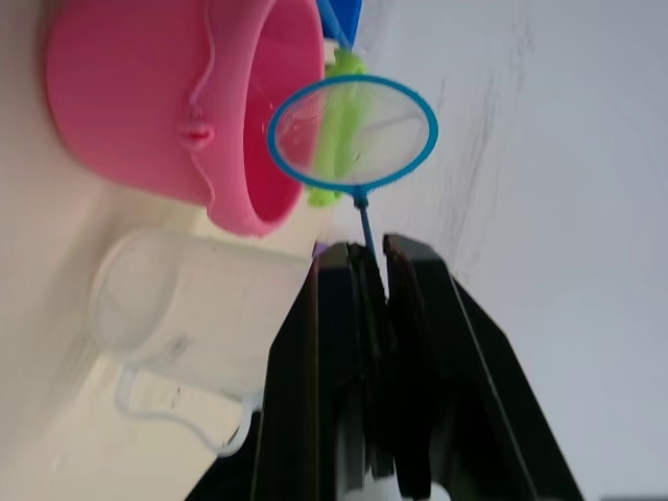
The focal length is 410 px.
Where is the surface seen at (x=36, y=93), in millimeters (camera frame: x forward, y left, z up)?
(159, 118, 62)

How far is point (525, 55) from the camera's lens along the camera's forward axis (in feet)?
2.043

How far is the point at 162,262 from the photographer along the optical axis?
21.8 centimetres

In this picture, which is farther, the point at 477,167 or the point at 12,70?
the point at 477,167

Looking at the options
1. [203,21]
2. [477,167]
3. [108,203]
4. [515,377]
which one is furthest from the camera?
[477,167]

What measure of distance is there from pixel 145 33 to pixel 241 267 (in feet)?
0.376

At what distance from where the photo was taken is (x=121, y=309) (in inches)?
8.55

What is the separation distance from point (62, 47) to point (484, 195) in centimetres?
59.9

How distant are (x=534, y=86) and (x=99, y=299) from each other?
2.148 feet

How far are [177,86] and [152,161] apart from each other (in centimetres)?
3.3

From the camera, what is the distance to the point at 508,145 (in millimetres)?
633

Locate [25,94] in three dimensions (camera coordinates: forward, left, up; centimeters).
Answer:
(15.6, 12.0, 6.0)

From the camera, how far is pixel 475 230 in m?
0.650

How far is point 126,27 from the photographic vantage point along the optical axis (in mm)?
141

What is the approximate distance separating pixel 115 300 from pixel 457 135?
22.45 inches

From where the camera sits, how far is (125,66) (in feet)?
0.474

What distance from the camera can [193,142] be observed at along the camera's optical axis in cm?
14.5

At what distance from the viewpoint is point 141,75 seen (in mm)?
143

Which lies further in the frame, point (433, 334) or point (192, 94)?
point (192, 94)

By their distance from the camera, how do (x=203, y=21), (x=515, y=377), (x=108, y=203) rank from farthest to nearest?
(x=108, y=203)
(x=203, y=21)
(x=515, y=377)

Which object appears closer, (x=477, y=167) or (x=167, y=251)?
(x=167, y=251)

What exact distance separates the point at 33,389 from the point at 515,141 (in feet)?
2.144

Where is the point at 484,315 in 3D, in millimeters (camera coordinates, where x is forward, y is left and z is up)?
(66, -24, -11)
